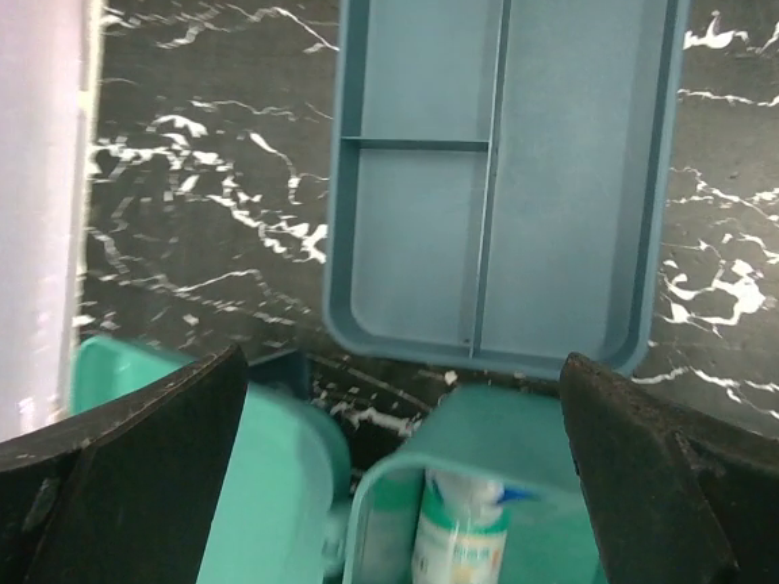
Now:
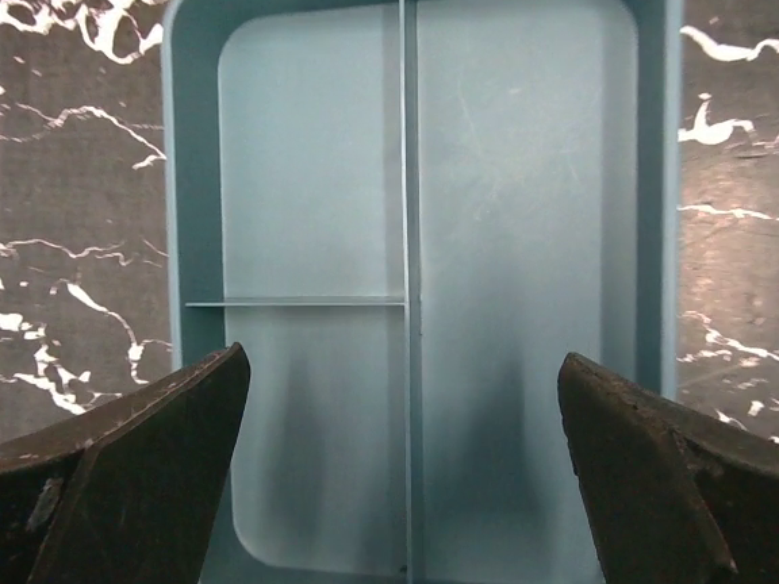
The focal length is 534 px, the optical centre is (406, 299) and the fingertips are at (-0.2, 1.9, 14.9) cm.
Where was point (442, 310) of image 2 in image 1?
[512, 160]
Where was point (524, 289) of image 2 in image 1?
[571, 149]
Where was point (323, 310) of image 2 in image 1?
[430, 153]
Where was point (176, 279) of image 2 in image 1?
[338, 129]
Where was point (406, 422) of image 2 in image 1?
[480, 233]
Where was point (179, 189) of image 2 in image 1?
[347, 66]
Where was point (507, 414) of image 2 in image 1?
[550, 240]
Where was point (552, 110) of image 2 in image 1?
[604, 20]
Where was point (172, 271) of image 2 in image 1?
[335, 123]
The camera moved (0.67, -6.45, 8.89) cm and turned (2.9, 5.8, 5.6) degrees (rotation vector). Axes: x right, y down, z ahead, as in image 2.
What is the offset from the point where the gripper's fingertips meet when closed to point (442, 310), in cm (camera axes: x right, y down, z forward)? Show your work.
In image 1: (512, 160)
Lens distortion: small
Without the rotation = (512, 160) rotated by (-2.9, -5.8, -5.6) degrees = (444, 183)
Parallax in y = 183 − 310 = -127 px
Pixels from centre = 183 − 299 = -116 px
Depth = (focal length × move down − pixels from centre × move ahead) / parallax = (534 × (-6.45) − (-116) × 8.89) / (-127) = (-3444.3 − (-1031.24)) / (-127) = -2413.06 / (-127) = 19.0 cm
Right of the camera = (x − centre x) × depth / focal length = (442 − 406) × 19.0 / 534 = 1.3 cm
Down from the camera = (y − centre y) × depth / focal length = (310 − 299) × 19.0 / 534 = 0.4 cm
Offset = (right, down, depth) − fingertips = (1.3, 0.4, 19.0) − (-0.2, 1.9, 14.9) = (1.5, -1.5, 4.1) cm
Would the fingertips close on that exact spot? no
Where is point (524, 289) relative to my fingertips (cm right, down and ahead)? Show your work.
In image 1: (571, 149)
Lens distortion: small
Without the rotation = (571, 149) rotated by (-2.9, -5.8, -5.6) degrees = (498, 169)
Parallax in y = 169 − 289 = -120 px
Pixels from centre = 169 − 299 = -130 px
Depth = (focal length × move down − pixels from centre × move ahead) / parallax = (534 × (-6.45) − (-130) × 8.89) / (-120) = (-3444.3 − (-1155.7)) / (-120) = -2288.6 / (-120) = 19.1 cm
Right of the camera = (x − centre x) × depth / focal length = (524 − 406) × 19.1 / 534 = 4.2 cm
Down from the camera = (y − centre y) × depth / focal length = (289 − 299) × 19.1 / 534 = -0.4 cm
Offset = (right, down, depth) − fingertips = (4.2, -0.4, 19.1) − (-0.2, 1.9, 14.9) = (4.4, -2.3, 4.2) cm
Would the fingertips close on that exact spot? no
